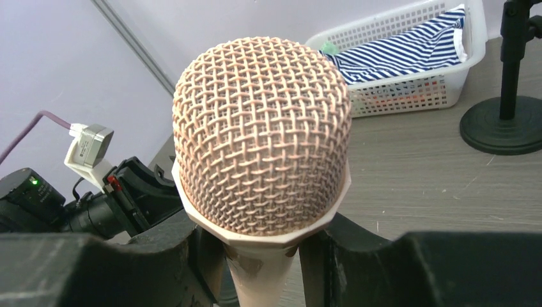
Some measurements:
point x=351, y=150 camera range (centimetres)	51.9
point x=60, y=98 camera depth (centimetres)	75.7
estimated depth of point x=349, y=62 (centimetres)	62.7
